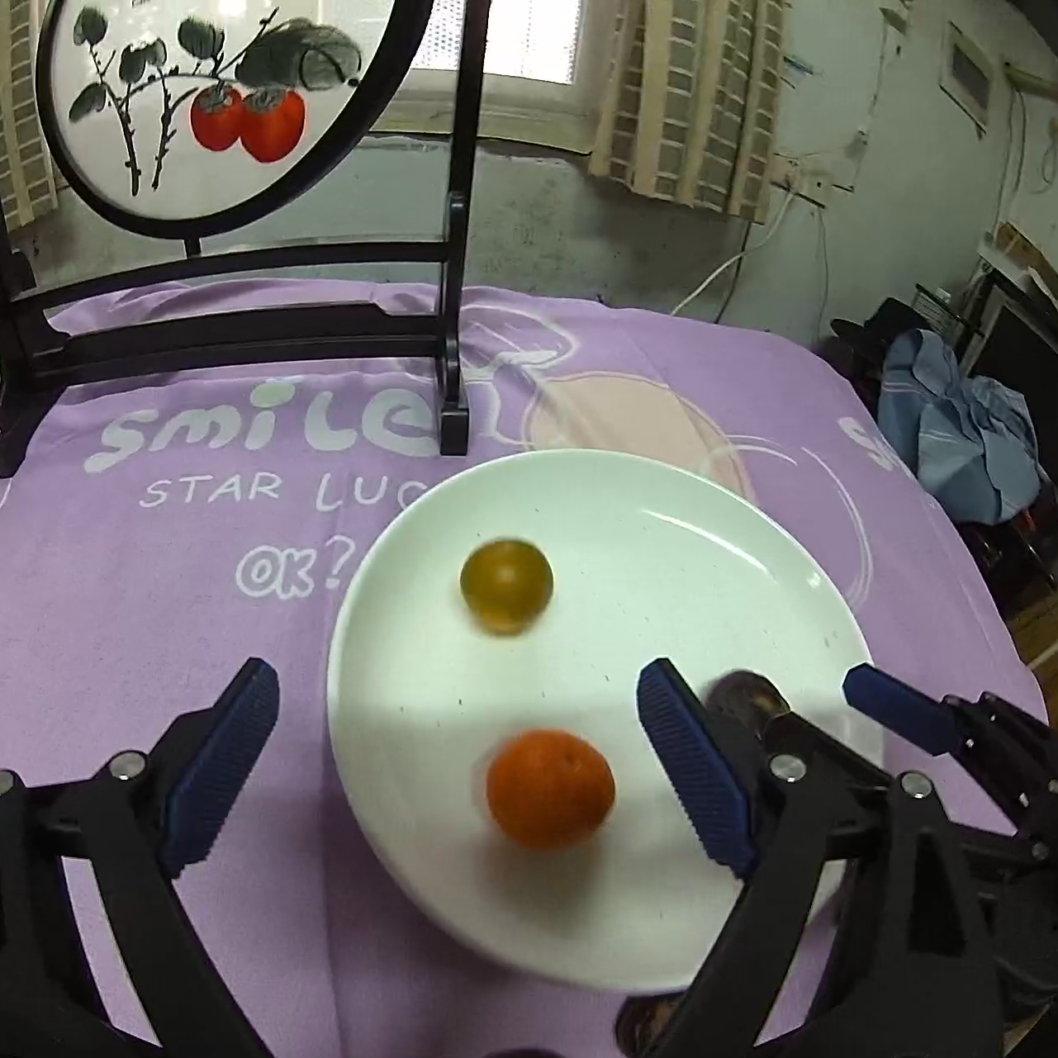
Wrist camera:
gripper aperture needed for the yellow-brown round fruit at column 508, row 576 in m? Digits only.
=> 0.037
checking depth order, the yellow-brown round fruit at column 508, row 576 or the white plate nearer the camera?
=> yellow-brown round fruit
